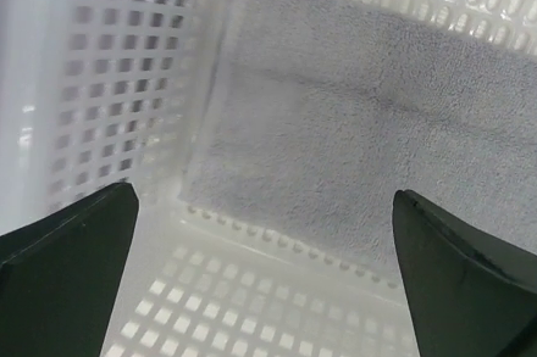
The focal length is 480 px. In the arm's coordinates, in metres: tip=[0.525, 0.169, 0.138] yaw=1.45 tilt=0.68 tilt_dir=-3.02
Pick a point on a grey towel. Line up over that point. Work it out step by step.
Grey towel: pixel (347, 104)
Spot straight below the gripper: (312, 128)
Error right in the image ≈ 0.017 m
Error up in the image ≈ 0.014 m
Image right, in the arm's axes = (cos(yaw), sin(yaw)) = (cos(1.45), sin(1.45)) = (0.121, 0.993)
Image up, in the arm's axes = (-sin(yaw), cos(yaw)) = (-0.993, 0.121)
Move = error right * image right + error up * image up = 0.017 * (0.121, 0.993) + 0.014 * (-0.993, 0.121) = (-0.012, 0.019) m
New position = tip + move = (0.525, 0.169) + (-0.012, 0.019) = (0.513, 0.188) m
Length of the move = sqrt((-0.012)^2 + 0.019^2) = 0.022 m
Lined up already (within 0.02 m)? 0.022 >= 0.02, so no
